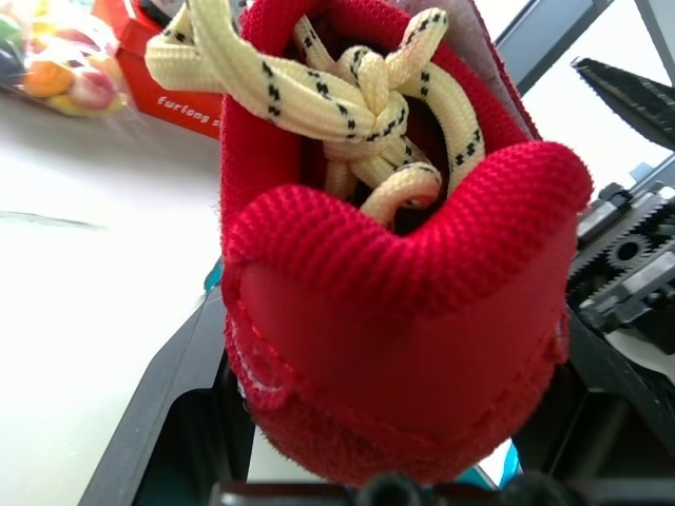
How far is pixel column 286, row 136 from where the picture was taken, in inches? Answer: Roughly 2.4 inches.
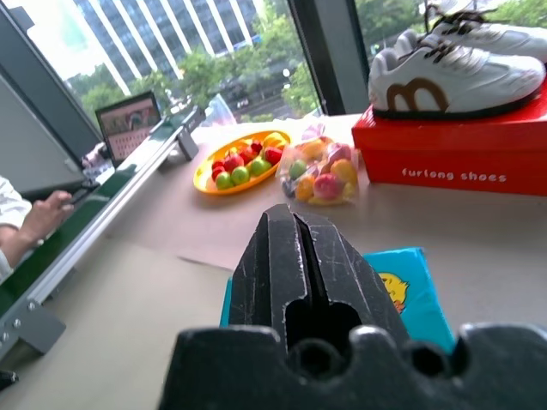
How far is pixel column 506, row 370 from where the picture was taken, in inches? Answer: Roughly 2.1 inches.
